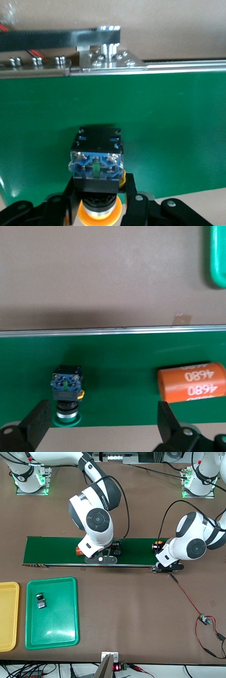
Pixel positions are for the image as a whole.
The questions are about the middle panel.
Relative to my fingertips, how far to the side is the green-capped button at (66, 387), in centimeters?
Left: 5.4 centimeters.
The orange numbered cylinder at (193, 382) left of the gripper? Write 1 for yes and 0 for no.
0
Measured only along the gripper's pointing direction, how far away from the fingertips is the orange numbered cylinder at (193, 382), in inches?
2.8 inches.
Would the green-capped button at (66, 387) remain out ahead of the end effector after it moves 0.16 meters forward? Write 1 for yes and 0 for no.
0
